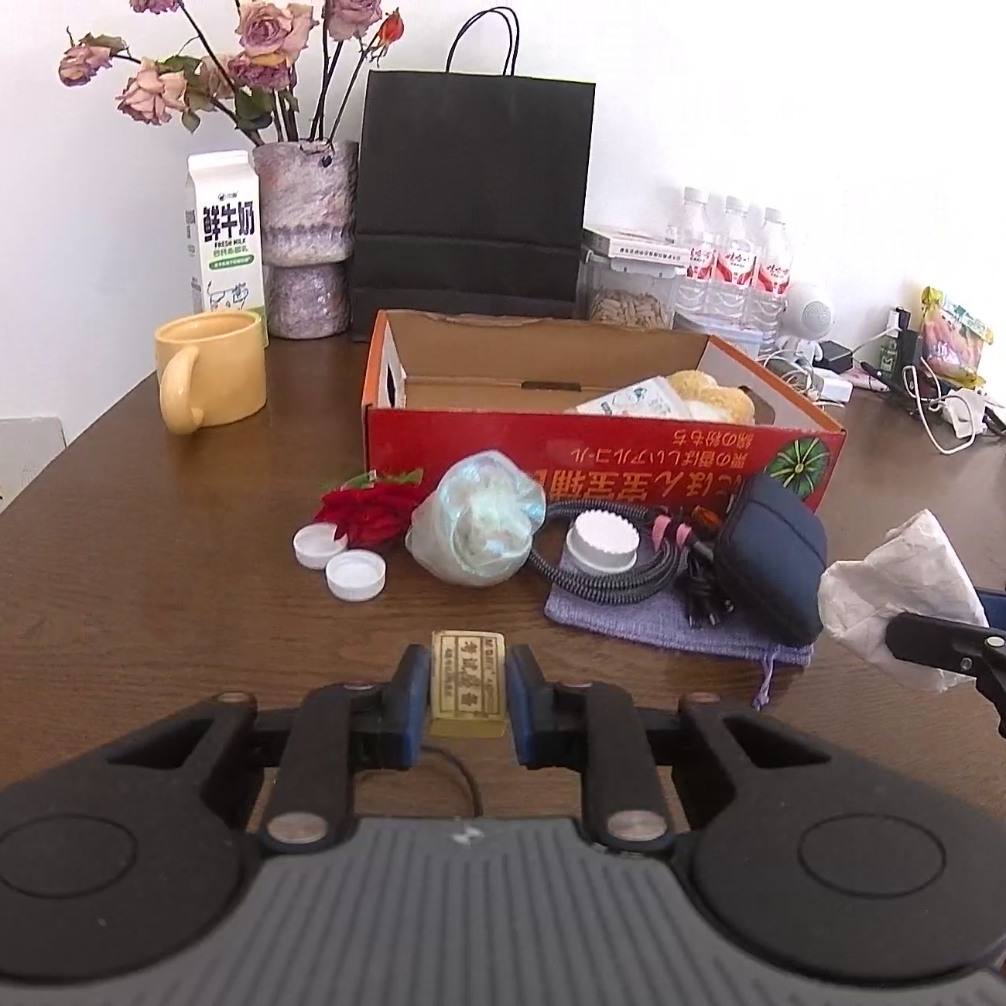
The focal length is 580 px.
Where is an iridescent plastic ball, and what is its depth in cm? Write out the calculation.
Position in the image: (478, 526)
Edges: (435, 576), (523, 470)
Apparent span = √((523 - 435)² + (576 - 470)²) = 138 px
Actual span ≈ 6.7 cm
Depth = focal length × actual span / apparent span = 580 × 6.7 / 138 = 28.2 cm
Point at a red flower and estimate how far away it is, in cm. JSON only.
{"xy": [372, 507], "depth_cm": 29.1}
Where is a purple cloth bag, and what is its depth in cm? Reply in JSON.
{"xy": [674, 627], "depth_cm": 27.2}
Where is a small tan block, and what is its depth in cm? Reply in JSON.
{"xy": [467, 679], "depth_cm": 14.3}
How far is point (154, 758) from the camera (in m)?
0.074
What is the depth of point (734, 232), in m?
0.642
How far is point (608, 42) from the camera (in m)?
0.535
